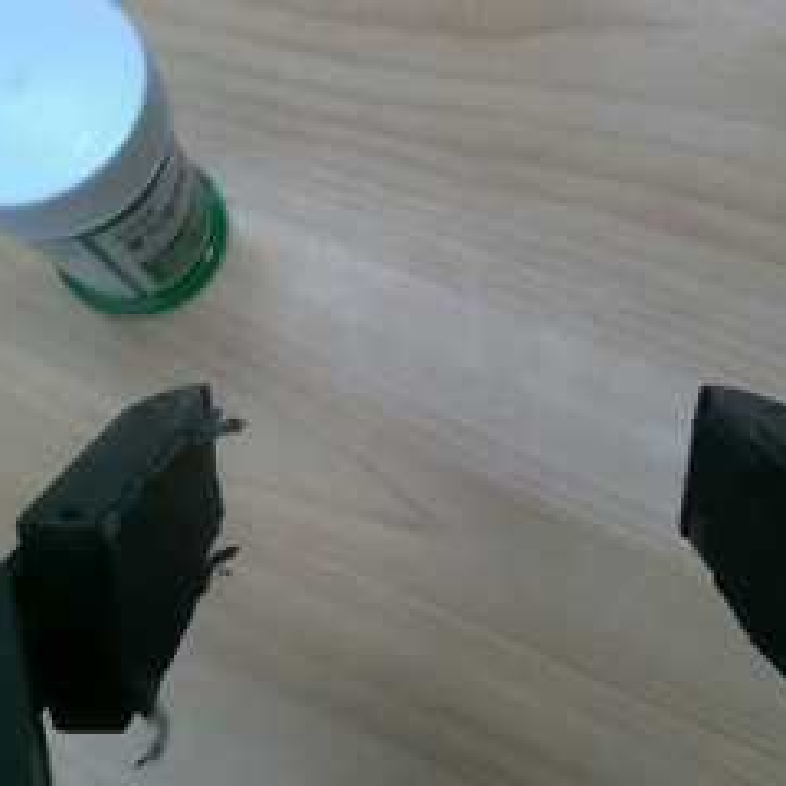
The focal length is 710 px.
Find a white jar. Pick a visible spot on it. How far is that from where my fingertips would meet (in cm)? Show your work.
Where the fingertips would meet: pixel (451, 434), depth ≈ 11.2 cm
White jar: pixel (27, 90), depth ≈ 10.8 cm
Ahead = object depth − fingertip depth = 10.8 − 11.2 = -0.4 cm
Right of the fingertips ≈ -6.5 cm
Down from the fingertips ≈ -5.3 cm
Distance = √(ahead² + right² + down²) = √((-0.4)² + (-6.5)² + (-5.3)²) = 8.4 cm
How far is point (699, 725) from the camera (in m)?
0.135
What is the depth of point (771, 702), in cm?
13.6
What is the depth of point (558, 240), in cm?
15.8
